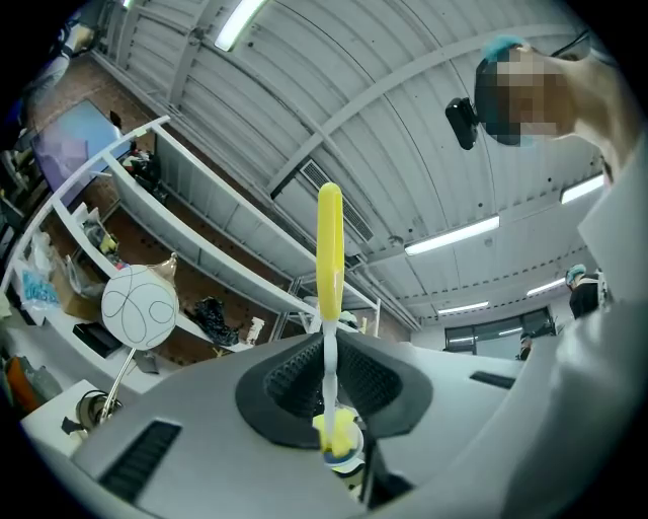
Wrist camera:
Give me the depth of the ribbed metal ceiling at pixel (252, 123).
138 cm
What's the depth to point (308, 294)?
204 cm
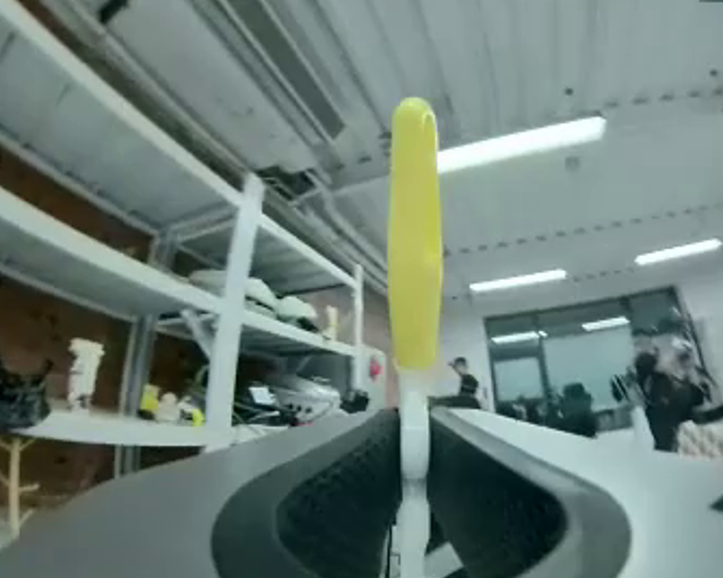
Give me the depth of the brush at pixel (412, 412).
10 cm
What's the depth to point (312, 5)?
136 cm
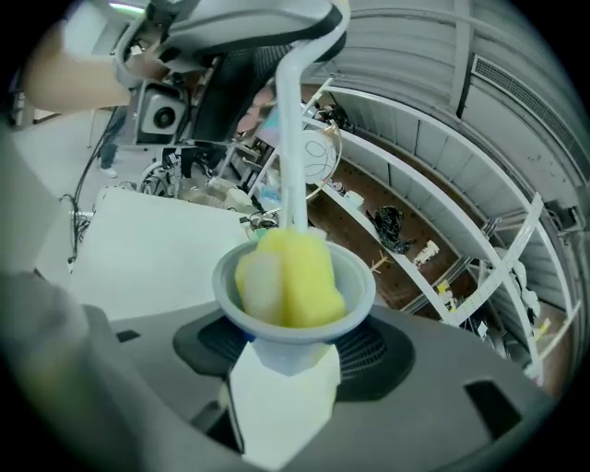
Give me the depth of point (272, 193).
140 cm
What's the depth to point (193, 178)?
173 cm
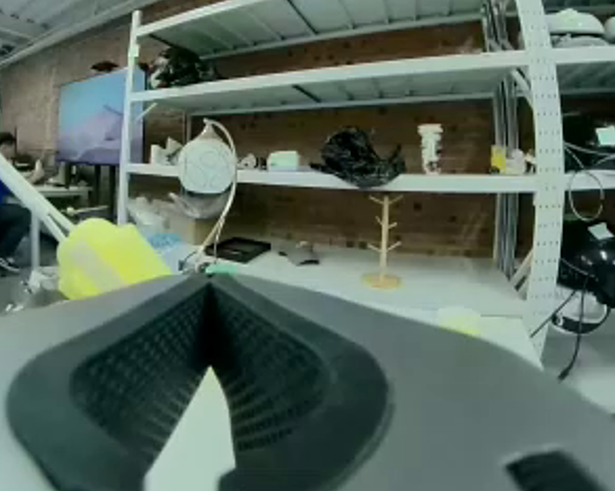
Give me the depth of point (479, 47).
150 cm
What's the depth to point (131, 55)?
146 cm
